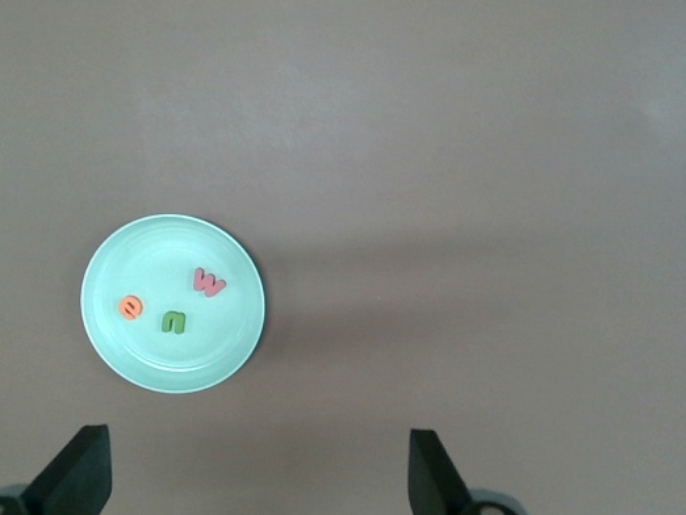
the blue plate - width ... 0.197m
the blue plate z distance from camera ... 0.570m
